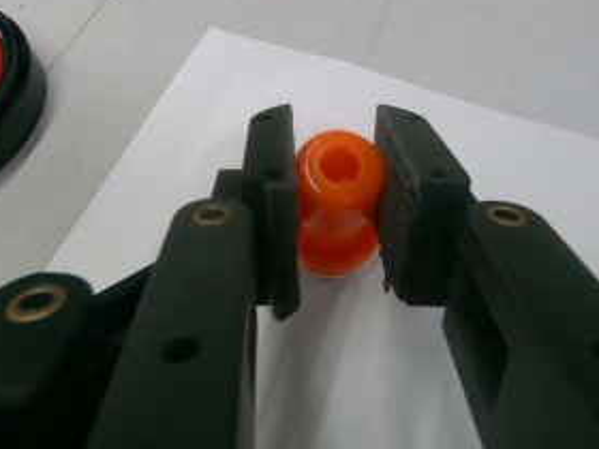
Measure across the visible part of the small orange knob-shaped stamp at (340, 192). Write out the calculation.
True size ≈ 3.3 cm
Opposite edges: (340, 131), (340, 276)
Size in the image = 276 − 131 = 145 px
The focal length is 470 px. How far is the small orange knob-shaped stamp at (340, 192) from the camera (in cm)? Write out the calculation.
Distance from the camera = focal length × true size ÷ size in the image = 470 × 3.3 ÷ 145 = 10.7 cm
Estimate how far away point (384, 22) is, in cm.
15.4
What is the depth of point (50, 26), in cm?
15.0
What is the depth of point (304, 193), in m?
0.098
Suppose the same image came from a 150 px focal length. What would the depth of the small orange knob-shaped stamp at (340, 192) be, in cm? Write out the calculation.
Distance from the camera = focal length × true size ÷ size in the image = 150 × 3.3 ÷ 145 = 3.4 cm
